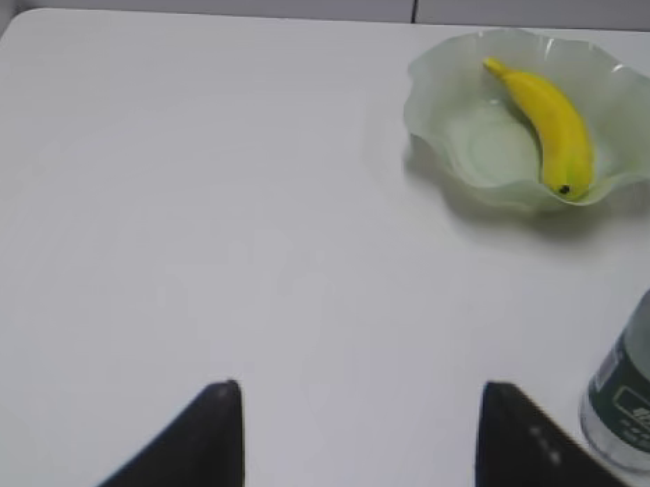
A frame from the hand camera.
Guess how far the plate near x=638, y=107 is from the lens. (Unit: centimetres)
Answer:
54.3 centimetres
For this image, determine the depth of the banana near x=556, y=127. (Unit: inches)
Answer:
20.8 inches
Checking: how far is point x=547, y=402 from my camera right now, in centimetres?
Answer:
39.7 centimetres
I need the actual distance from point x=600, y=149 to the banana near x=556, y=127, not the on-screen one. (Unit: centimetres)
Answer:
5.5 centimetres
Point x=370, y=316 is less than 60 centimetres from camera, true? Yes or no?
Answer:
Yes
